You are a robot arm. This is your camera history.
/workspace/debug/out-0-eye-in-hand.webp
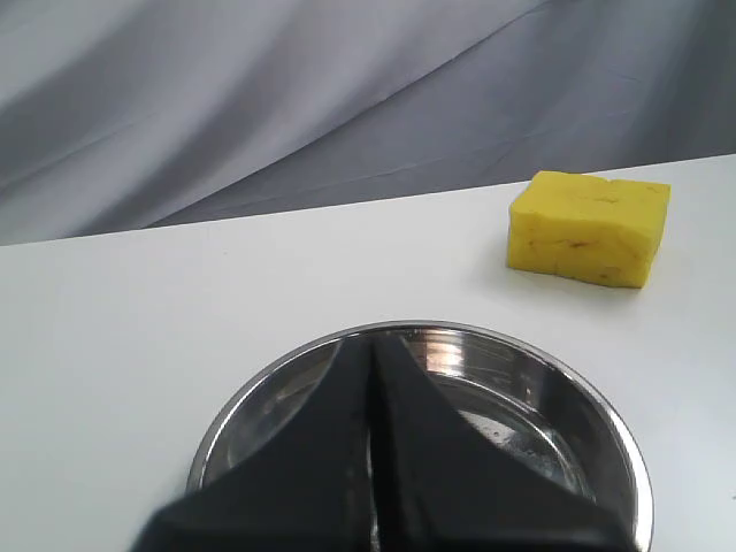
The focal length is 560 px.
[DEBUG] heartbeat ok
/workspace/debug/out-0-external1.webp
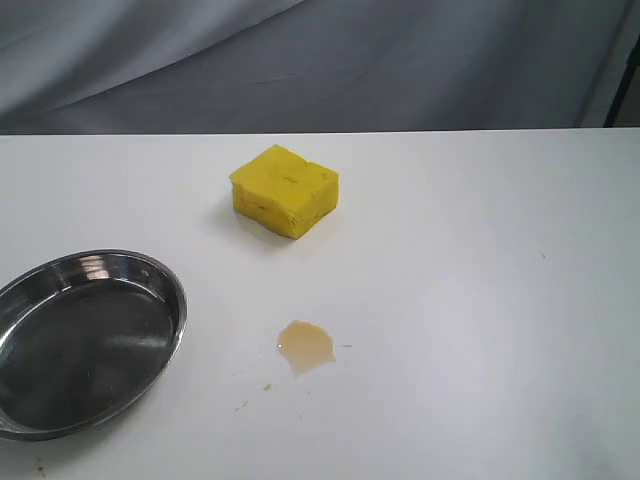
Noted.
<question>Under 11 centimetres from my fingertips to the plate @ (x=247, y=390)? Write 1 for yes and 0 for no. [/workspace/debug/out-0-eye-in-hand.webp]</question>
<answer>0</answer>
